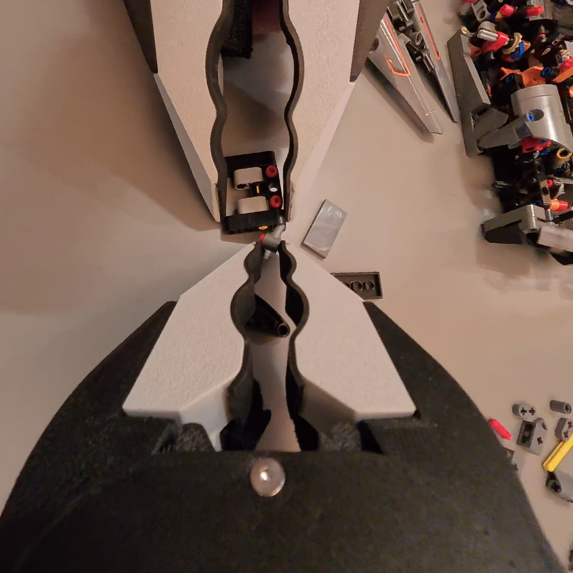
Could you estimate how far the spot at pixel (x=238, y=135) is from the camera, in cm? 16.0
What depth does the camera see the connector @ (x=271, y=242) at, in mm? 139
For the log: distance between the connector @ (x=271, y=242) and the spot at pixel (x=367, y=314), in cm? 6.4
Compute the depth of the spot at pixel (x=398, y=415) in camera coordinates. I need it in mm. 66
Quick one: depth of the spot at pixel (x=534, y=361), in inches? 8.4
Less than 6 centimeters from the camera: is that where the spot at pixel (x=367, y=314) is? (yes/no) No
